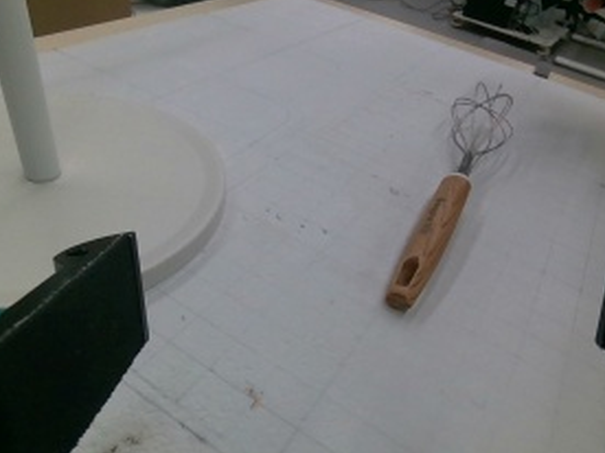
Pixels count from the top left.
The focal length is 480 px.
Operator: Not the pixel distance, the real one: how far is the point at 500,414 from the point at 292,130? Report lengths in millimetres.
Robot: 271 millimetres
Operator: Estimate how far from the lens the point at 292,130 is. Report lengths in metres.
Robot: 0.401 metres
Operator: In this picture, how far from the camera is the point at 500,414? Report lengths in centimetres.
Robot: 21.2 centimetres
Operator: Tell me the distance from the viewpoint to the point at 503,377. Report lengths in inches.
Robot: 9.0 inches
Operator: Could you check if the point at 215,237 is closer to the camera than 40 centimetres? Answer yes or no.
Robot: Yes
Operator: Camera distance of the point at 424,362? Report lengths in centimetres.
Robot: 22.9 centimetres
